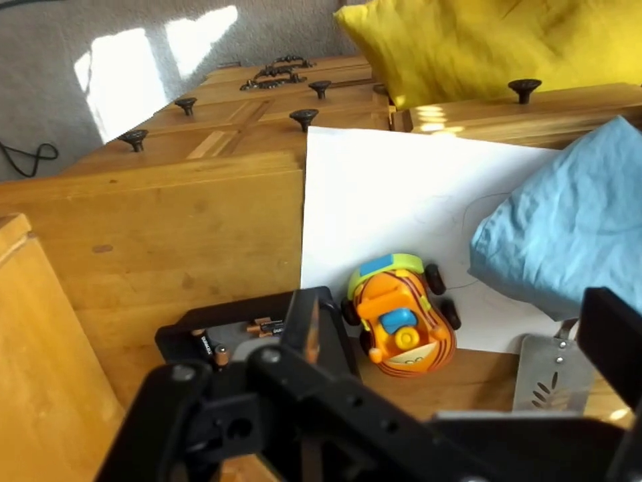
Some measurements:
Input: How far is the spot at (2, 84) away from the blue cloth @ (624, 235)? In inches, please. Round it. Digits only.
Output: 54
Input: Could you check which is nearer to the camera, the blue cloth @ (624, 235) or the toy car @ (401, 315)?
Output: blue cloth
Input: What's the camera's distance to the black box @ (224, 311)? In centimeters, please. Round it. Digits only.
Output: 46
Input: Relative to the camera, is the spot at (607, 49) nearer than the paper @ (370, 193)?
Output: no
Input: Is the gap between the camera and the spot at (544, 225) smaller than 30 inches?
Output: yes
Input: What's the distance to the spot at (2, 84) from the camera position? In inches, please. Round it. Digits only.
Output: 48
